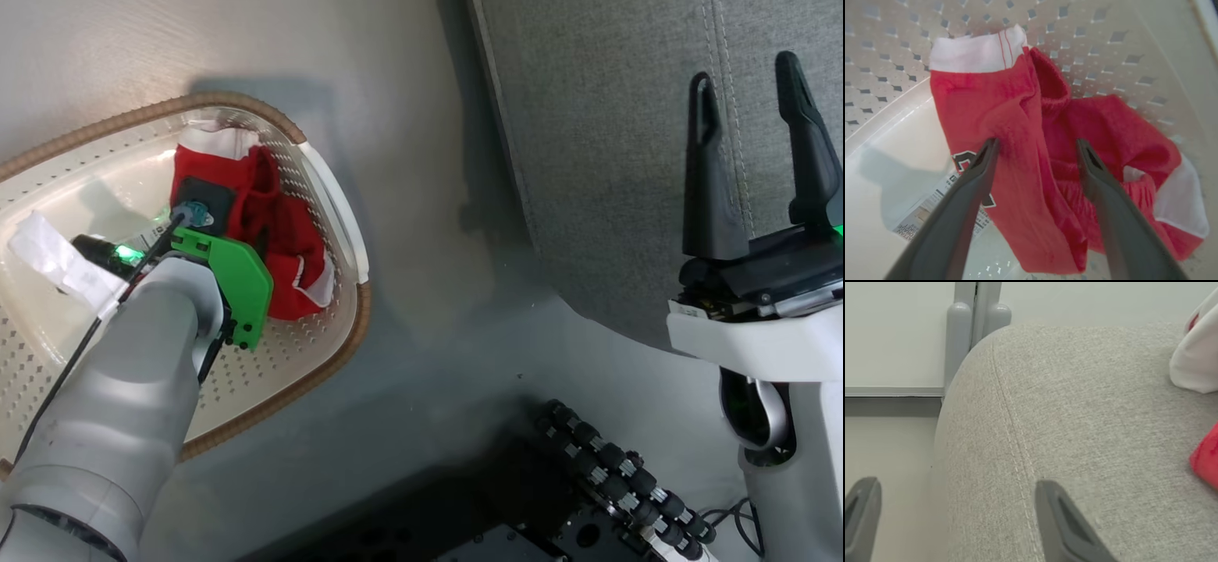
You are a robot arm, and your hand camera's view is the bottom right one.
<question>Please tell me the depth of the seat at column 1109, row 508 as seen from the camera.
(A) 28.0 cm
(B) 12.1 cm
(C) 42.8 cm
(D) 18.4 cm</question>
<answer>D</answer>
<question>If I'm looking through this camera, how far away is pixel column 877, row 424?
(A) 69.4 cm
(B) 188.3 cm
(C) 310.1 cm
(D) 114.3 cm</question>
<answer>A</answer>
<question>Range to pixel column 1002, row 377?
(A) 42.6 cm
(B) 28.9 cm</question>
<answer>B</answer>
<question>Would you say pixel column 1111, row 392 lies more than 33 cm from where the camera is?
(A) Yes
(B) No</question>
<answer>B</answer>
